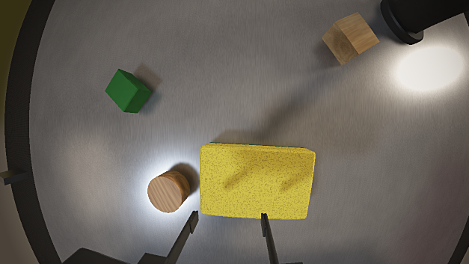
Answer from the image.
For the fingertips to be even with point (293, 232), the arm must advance 3 inches.
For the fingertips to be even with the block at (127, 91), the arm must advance 2 inches.
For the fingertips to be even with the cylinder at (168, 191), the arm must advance 2 inches.
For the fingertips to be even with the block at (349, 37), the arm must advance 1 inch.
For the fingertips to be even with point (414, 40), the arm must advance 2 inches.
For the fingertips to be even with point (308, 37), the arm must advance 3 inches.
